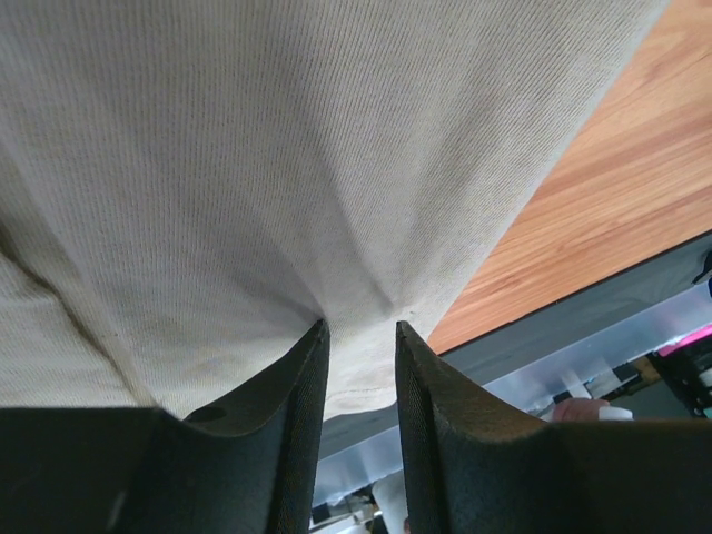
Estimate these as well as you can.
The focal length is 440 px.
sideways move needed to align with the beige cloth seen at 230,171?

0.9 inches to the left

